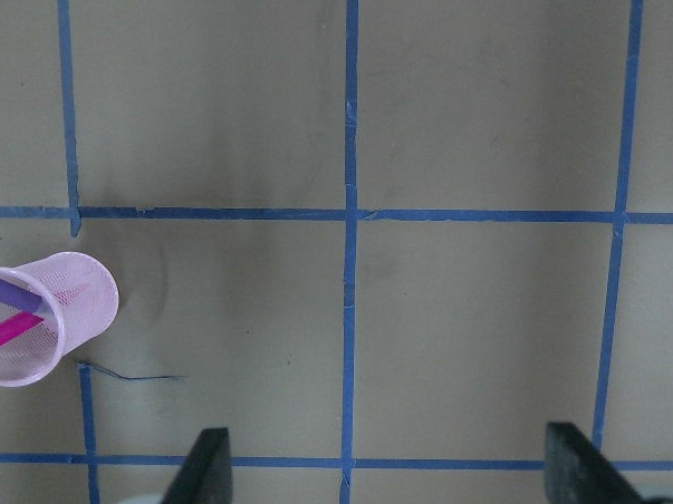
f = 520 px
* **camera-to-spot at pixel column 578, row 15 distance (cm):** 43.0
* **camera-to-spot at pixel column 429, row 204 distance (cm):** 45.9
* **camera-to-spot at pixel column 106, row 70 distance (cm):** 44.7
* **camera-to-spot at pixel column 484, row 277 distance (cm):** 46.9
